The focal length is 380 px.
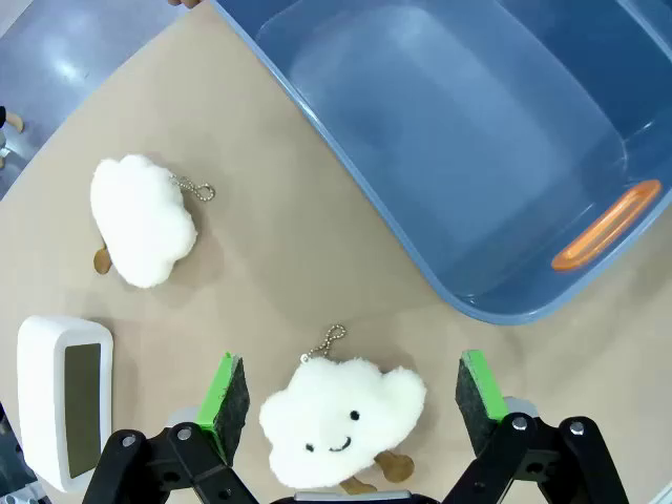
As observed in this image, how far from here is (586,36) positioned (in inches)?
7.18

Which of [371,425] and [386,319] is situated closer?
[371,425]

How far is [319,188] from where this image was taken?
0.817 ft

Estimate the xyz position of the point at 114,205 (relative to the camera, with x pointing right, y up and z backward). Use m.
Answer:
(-0.150, 0.036, -0.228)

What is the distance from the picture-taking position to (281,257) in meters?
0.248

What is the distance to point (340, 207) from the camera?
9.66 inches

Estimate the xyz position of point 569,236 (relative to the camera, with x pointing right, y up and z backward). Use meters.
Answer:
(0.144, 0.013, -0.204)

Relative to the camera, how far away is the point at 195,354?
0.822 feet

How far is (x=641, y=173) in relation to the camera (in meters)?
0.182

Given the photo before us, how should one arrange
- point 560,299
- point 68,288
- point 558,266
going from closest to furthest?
point 560,299
point 558,266
point 68,288

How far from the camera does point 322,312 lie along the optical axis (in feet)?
0.787

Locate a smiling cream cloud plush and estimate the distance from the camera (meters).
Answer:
[341,419], 0.194 meters

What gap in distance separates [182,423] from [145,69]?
1.040 feet

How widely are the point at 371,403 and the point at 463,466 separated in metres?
0.089

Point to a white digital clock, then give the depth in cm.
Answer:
[63,399], 20.2 cm

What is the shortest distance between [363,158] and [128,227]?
16.1 cm

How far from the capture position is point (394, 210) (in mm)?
233

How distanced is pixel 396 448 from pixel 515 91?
255 millimetres

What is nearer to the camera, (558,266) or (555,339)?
(558,266)
